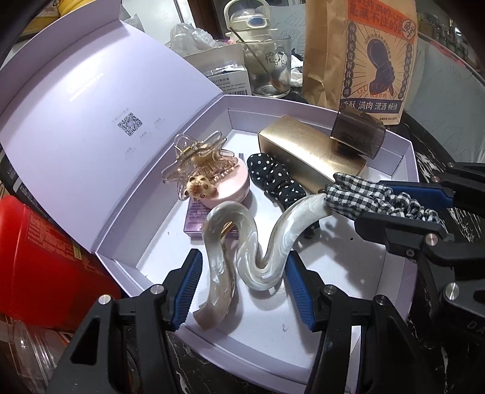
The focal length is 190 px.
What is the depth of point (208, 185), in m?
0.13
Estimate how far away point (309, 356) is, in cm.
10.2
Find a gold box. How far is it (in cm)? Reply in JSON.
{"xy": [312, 158], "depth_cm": 14.7}
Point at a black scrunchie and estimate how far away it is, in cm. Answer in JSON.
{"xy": [268, 174], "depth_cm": 16.7}
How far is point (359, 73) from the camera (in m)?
0.14
